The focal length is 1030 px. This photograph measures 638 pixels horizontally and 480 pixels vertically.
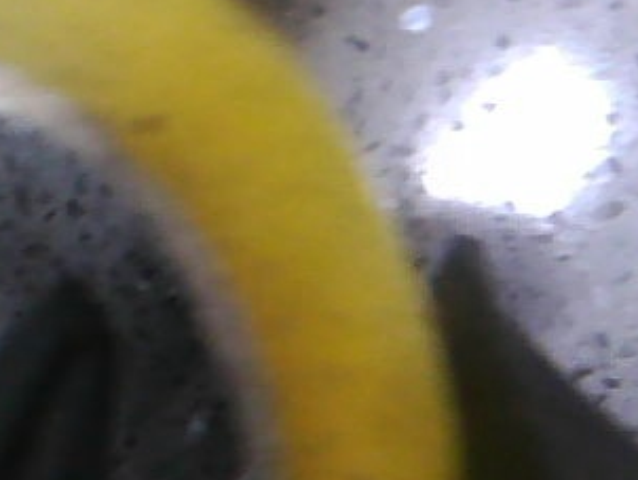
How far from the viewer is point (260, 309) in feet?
0.284

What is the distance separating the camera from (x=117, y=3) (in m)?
0.082

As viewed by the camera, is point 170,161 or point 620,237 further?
point 620,237

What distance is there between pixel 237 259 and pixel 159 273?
0.052 metres

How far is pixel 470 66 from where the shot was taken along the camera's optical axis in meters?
0.130

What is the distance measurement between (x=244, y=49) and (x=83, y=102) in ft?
0.045

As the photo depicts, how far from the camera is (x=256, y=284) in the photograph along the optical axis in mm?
86

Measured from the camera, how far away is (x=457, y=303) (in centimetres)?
11.8

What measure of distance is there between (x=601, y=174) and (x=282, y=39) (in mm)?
44

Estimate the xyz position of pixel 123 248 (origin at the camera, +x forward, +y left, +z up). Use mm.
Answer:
(135, 26, -1)

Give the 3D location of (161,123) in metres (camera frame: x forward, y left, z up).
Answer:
(0.084, 0.013, 0.009)

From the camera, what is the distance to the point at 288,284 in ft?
0.282

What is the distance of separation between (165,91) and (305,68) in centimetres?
4.9

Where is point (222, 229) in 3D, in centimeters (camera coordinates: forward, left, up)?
(8.5, 0.8, 0.1)

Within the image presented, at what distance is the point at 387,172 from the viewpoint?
133 mm

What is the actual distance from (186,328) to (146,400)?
0.011 meters

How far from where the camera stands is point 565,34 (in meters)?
0.129

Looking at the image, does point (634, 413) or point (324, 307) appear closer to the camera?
point (324, 307)

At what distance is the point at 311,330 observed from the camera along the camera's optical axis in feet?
0.285

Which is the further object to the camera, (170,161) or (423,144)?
(423,144)

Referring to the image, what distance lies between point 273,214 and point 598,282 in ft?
0.210
